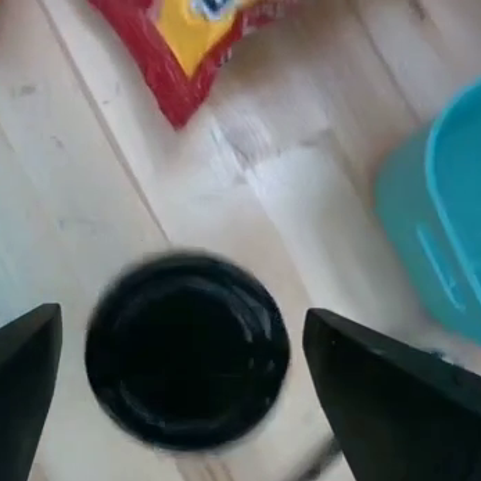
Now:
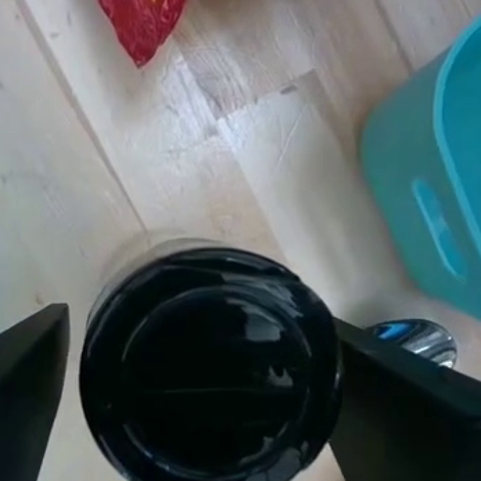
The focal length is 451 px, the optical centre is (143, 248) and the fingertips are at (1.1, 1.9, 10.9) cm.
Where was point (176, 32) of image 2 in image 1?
[208, 100]
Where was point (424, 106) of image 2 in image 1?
[419, 163]
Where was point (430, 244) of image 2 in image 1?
[437, 282]
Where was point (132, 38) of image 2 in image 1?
[171, 108]
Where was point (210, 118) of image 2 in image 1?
[238, 169]
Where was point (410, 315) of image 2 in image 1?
[430, 344]
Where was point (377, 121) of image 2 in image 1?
[387, 169]
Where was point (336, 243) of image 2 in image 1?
[355, 277]
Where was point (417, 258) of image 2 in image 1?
[428, 293]
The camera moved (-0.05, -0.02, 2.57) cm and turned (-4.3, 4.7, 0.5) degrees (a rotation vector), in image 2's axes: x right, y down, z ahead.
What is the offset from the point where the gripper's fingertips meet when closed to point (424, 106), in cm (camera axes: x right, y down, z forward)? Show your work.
Same point in image 1: (419, 163)
Lens distortion: small
Without the rotation = (419, 163) rotated by (4.3, -4.7, -0.5) degrees = (374, 130)
Shift in x = 374 - 424 = -50 px
Pixels from centre = 374 - 143 = 231 px
Depth = (focal length · move right - pixels from centre · move ahead) / shift = (451 · (-0.05) - 231 · 2.57) / (-50) = (-22.55 - 593.67) / (-50) = -616.22 / (-50) = 12.3 cm
Right of the camera = (x - centre x) · depth / focal length = (424 - 143) · 12.3 / 451 = 7.7 cm
Down from the camera = (y - centre y) · depth / focal length = (106 - 248) · 12.3 / 451 = -3.9 cm
From the fingertips = (right, down, depth) - fingertips = (7.7, -3.9, 12.3) - (1.1, 1.9, 10.9) = (6.6, -5.8, 1.4) cm
Between the fingers? no
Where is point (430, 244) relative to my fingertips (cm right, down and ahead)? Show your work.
Same point in image 1: (437, 282)
Lens distortion: small
Without the rotation = (437, 282) rotated by (4.3, -4.7, -0.5) degrees = (386, 245)
Shift in x = 386 - 430 = -44 px
Pixels from centre = 386 - 143 = 243 px
Depth = (focal length · move right - pixels from centre · move ahead) / shift = (451 · (-0.05) - 243 · 2.57) / (-44) = (-22.55 - 624.51) / (-44) = -647.06 / (-44) = 14.7 cm
Right of the camera = (x - centre x) · depth / focal length = (430 - 143) · 14.7 / 451 = 9.4 cm
Down from the camera = (y - centre y) · depth / focal length = (244 - 248) · 14.7 / 451 = -0.1 cm
From the fingertips = (right, down, depth) - fingertips = (9.4, -0.1, 14.7) - (1.1, 1.9, 10.9) = (8.3, -2.0, 3.8) cm
Between the fingers? no
